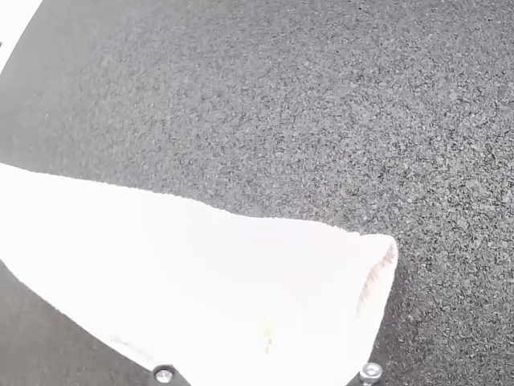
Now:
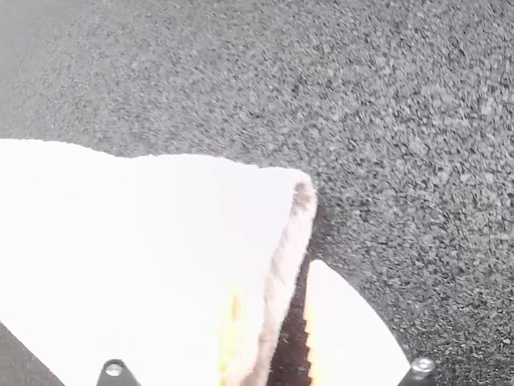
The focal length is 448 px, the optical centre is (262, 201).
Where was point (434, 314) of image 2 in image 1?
[469, 327]
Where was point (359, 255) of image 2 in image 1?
[425, 292]
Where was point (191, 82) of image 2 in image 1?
[297, 160]
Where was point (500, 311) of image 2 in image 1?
[508, 325]
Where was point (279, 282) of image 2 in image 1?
[377, 309]
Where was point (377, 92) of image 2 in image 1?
[438, 184]
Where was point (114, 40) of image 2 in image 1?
[212, 107]
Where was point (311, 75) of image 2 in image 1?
[392, 168]
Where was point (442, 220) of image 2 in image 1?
[476, 271]
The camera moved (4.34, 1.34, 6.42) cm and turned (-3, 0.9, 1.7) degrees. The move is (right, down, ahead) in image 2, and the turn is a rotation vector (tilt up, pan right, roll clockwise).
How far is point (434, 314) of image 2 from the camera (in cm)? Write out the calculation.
Same point in image 1: (469, 327)
Lens distortion: too large to triangulate
Estimated depth ≈ 10.4 cm
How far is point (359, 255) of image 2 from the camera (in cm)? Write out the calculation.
Same point in image 1: (425, 292)
Lens distortion: too large to triangulate
Estimated depth ≈ 12.0 cm
